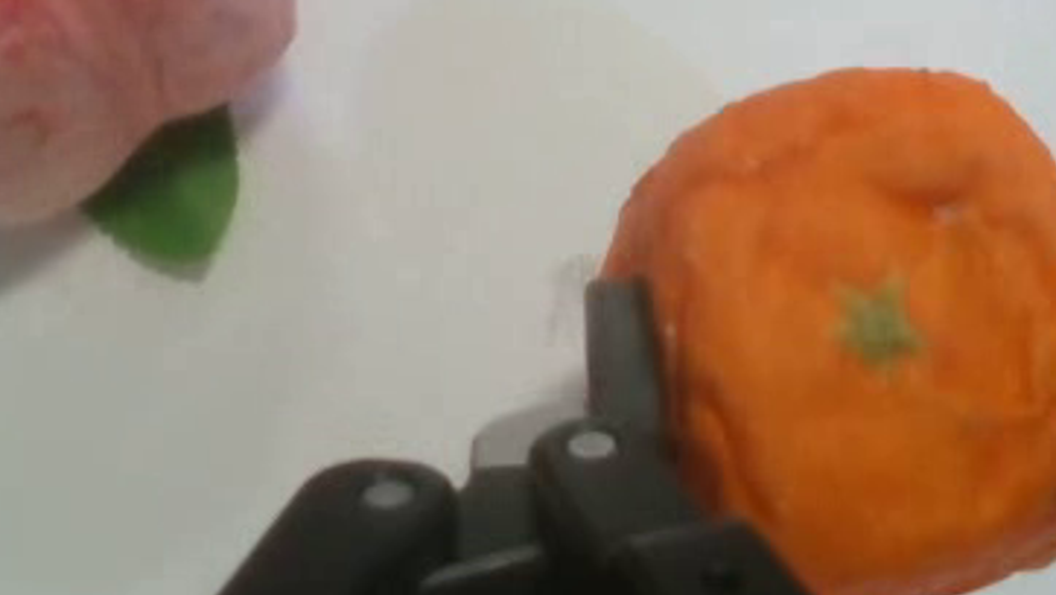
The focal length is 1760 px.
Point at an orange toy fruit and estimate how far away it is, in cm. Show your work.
Pixel: (859, 249)
Endpoints: (781, 89), (976, 586)
Apparent size = √((976 - 781)² + (586 - 89)²) = 534 px
True size ≈ 5.2 cm
Depth = focal length · true size / apparent size = 1760 · 5.2 / 534 = 17.1 cm
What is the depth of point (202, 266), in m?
0.28
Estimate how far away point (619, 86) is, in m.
0.29
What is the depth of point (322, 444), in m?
0.27
